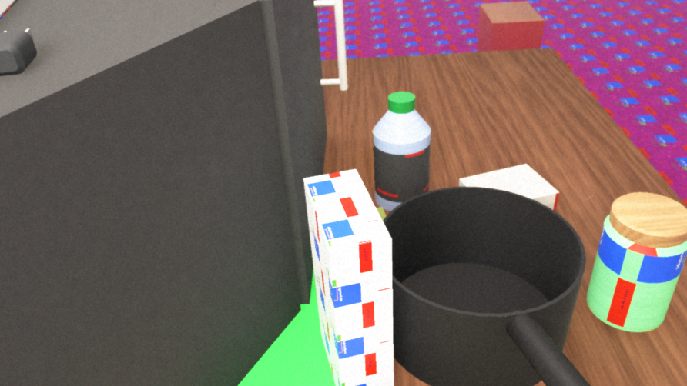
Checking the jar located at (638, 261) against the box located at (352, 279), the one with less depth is the box.
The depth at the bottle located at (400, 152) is 63.8 centimeters.
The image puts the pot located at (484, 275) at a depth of 58.1 centimeters.
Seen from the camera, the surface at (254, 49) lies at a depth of 40.4 centimeters.
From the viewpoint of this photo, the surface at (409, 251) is 56.9 centimeters away.
